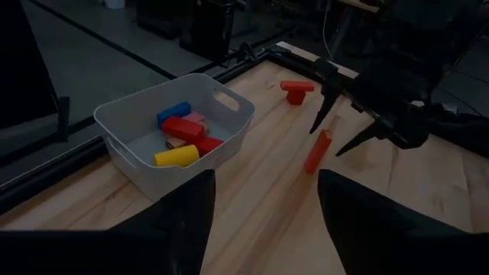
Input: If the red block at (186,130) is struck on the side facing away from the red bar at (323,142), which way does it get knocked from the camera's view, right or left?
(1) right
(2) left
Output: (1)
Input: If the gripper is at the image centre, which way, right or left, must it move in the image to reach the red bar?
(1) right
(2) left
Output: (1)
